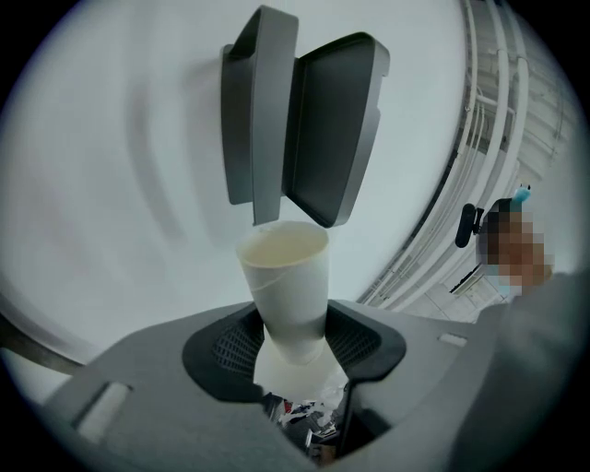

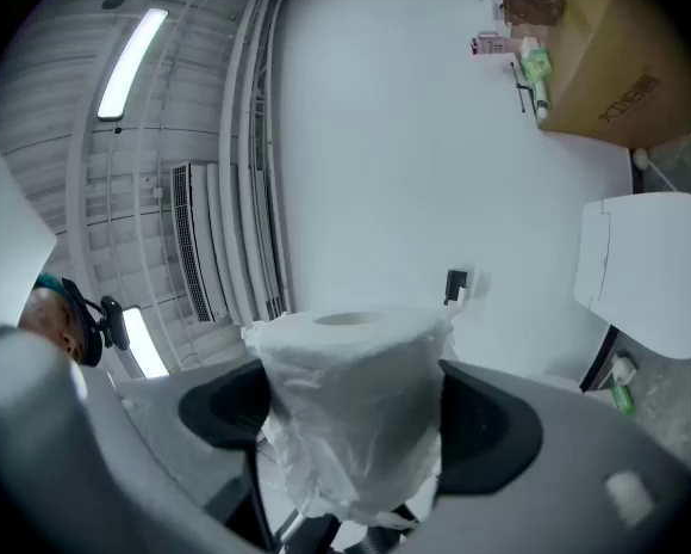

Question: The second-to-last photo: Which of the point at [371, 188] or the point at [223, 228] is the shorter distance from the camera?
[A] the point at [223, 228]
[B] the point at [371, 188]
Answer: A

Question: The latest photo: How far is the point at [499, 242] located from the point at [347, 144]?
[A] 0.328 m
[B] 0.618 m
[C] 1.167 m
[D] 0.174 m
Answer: C

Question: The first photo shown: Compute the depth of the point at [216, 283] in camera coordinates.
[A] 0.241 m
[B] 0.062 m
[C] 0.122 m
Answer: A

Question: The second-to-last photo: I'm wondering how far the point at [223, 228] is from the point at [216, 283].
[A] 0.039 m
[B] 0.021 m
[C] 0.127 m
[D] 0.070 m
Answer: C

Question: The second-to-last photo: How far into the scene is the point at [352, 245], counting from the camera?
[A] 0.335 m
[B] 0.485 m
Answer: B

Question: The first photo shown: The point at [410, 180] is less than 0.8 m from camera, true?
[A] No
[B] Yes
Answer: B

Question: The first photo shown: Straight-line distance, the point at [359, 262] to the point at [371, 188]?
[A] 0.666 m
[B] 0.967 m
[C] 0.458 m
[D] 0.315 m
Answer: C

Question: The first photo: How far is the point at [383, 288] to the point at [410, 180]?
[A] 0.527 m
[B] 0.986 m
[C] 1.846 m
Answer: C

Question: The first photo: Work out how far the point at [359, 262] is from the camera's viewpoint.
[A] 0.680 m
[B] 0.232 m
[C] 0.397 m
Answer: A

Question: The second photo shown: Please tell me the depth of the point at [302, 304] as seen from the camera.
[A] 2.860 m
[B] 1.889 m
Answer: B

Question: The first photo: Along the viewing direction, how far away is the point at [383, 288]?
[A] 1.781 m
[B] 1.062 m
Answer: A

